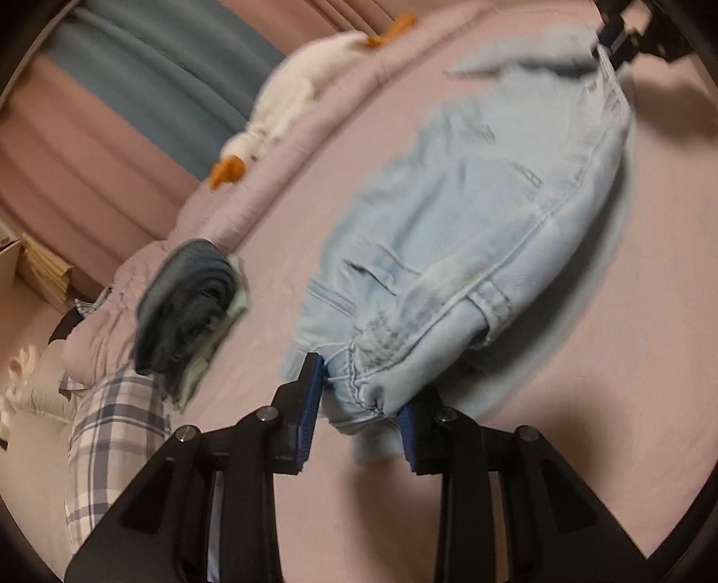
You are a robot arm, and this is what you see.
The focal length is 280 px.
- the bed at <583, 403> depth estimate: 0.085 m
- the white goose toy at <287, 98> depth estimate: 0.561 m
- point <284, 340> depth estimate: 0.248 m
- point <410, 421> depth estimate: 0.078 m
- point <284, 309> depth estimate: 0.274 m
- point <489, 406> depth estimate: 0.109 m
